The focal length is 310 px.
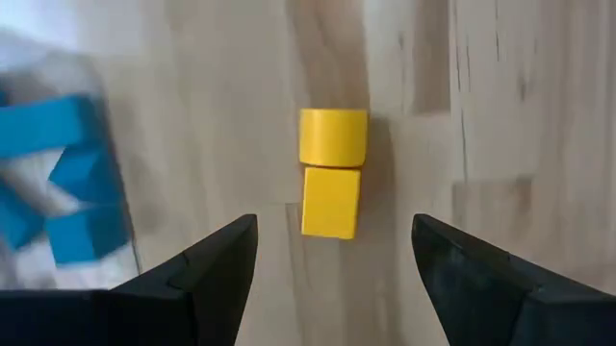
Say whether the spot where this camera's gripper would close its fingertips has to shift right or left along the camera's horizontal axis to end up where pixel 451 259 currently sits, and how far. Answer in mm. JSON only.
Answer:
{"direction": "right", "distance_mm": 28}

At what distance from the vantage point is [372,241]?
196 millimetres

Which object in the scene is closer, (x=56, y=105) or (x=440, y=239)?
(x=440, y=239)

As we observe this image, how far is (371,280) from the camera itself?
20.1cm

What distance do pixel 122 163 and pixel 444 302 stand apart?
0.684ft

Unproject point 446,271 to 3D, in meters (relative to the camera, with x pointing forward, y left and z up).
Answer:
(0.085, -0.037, -0.026)

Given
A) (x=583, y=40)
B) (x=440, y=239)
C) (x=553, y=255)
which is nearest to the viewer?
(x=440, y=239)

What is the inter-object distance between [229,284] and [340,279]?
138mm

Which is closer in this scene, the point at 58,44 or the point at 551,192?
the point at 551,192

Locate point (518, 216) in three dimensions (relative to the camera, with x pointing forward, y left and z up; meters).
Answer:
(0.182, -0.123, -0.024)

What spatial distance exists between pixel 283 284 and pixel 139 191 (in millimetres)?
116

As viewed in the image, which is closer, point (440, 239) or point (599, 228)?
point (440, 239)

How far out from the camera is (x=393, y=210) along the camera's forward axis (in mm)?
191

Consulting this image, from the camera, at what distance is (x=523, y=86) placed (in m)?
0.169

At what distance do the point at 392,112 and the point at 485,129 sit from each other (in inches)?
2.09

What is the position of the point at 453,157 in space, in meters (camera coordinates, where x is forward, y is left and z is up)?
(0.181, -0.084, 0.011)

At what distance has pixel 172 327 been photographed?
0.170ft

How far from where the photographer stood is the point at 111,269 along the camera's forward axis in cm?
22.4

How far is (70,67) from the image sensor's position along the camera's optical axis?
0.201m

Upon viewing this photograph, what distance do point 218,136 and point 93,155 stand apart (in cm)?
8.0

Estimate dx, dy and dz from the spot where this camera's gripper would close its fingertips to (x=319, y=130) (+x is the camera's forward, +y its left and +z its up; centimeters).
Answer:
(6.1, 0.5, 4.4)

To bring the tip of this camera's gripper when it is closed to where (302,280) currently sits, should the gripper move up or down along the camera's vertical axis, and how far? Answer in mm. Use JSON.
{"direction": "down", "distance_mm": 50}

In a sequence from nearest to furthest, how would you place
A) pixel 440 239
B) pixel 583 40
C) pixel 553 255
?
pixel 440 239 < pixel 583 40 < pixel 553 255

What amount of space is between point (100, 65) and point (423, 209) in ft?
0.730

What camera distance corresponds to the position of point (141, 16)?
19.0cm

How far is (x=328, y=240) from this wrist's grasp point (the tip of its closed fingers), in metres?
0.093

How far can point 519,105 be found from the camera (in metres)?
0.171
